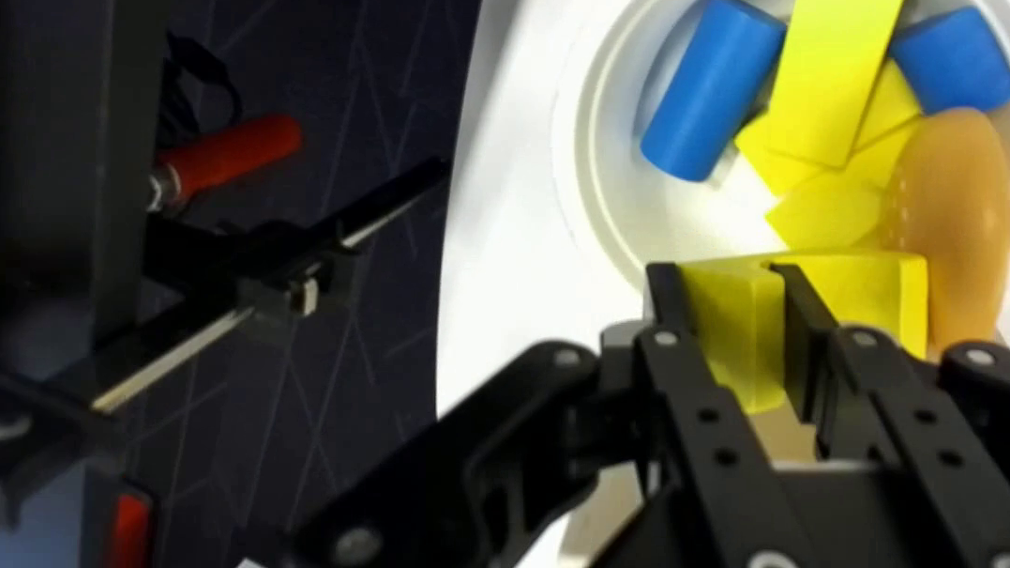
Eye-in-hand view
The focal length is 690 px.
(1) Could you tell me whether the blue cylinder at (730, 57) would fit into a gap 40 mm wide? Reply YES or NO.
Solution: YES.
